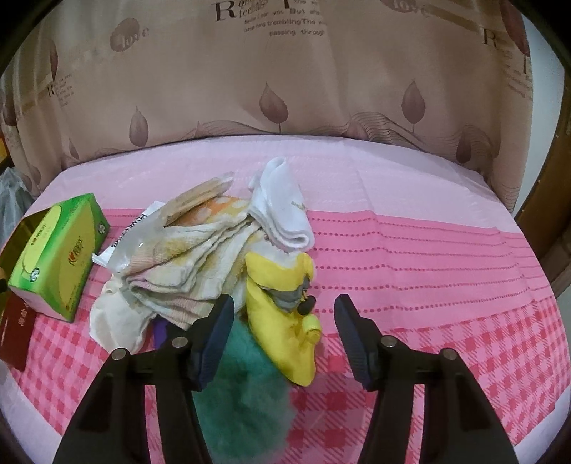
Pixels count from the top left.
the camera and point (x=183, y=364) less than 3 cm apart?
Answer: no
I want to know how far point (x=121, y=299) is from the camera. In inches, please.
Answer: 4.6 in
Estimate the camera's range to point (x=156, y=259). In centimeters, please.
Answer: 11.2 cm
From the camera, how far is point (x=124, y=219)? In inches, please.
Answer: 9.1 in
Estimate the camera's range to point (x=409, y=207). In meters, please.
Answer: 0.243 m
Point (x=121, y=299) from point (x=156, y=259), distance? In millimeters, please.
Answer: 48 mm
